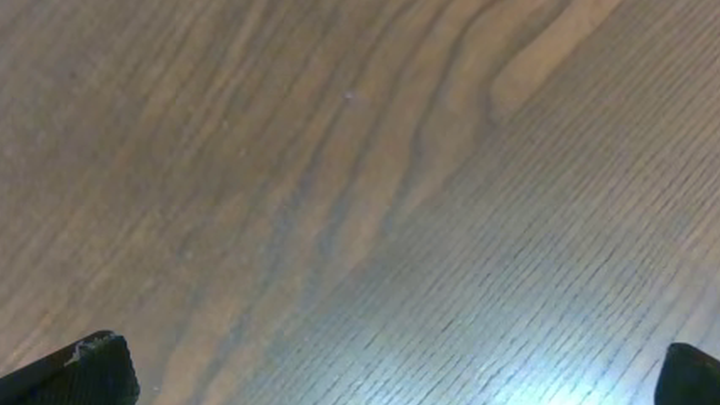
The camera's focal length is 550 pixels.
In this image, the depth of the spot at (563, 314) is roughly 26.8 cm.
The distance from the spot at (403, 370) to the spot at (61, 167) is 19.3 cm.
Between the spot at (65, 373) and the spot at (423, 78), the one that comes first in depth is the spot at (65, 373).
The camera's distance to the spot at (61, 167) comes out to 26.8 cm.
